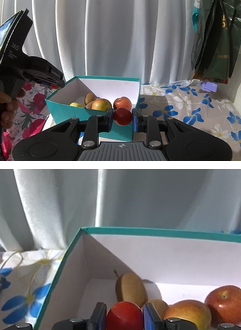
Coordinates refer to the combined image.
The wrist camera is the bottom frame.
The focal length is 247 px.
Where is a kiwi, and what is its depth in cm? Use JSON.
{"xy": [130, 288], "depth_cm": 36.3}
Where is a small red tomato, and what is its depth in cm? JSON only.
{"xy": [124, 322], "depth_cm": 12.8}
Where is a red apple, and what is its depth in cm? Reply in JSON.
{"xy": [227, 303], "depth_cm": 31.2}
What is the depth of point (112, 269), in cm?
41.4
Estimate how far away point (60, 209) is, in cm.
42.9
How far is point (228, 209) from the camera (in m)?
0.497
